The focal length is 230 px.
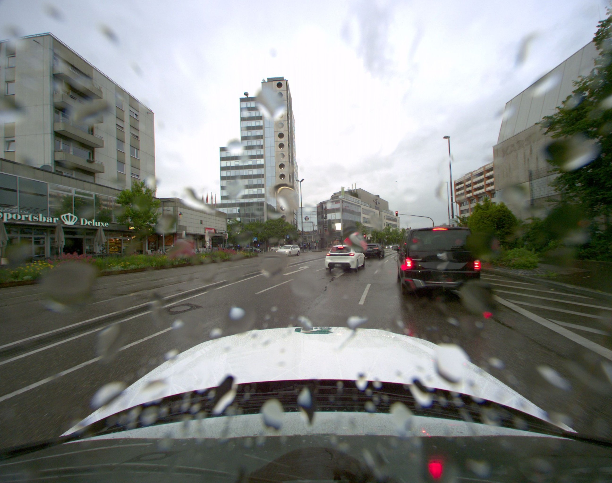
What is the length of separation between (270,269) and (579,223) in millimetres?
18408

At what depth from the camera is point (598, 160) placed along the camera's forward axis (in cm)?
1169

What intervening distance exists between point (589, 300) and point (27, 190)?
105ft

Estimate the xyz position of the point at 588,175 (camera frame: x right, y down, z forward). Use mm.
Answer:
(14475, -3307, 11934)

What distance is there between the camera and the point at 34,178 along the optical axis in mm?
18353

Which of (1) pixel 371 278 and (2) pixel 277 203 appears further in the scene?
(2) pixel 277 203

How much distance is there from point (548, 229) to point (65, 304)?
25181 mm

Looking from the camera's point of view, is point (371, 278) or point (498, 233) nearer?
point (371, 278)

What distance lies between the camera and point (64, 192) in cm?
2040

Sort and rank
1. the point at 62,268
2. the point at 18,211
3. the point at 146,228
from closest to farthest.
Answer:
1. the point at 62,268
2. the point at 18,211
3. the point at 146,228

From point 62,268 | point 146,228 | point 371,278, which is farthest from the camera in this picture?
point 146,228

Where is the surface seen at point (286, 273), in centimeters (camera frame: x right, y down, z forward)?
(-118, 170, 1163)

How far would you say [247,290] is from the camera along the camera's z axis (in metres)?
7.71

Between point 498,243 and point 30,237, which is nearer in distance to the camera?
point 498,243

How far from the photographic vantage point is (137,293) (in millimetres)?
7567

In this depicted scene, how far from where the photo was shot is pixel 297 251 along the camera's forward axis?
3017 cm

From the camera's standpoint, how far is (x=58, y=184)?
2001cm

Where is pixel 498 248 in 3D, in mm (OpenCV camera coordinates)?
(8944, 395, 10883)

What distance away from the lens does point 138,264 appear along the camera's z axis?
1421 cm

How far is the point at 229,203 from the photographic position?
7830 cm

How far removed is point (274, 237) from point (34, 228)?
161 ft

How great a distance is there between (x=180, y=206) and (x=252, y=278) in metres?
27.0

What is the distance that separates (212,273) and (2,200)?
1797 cm
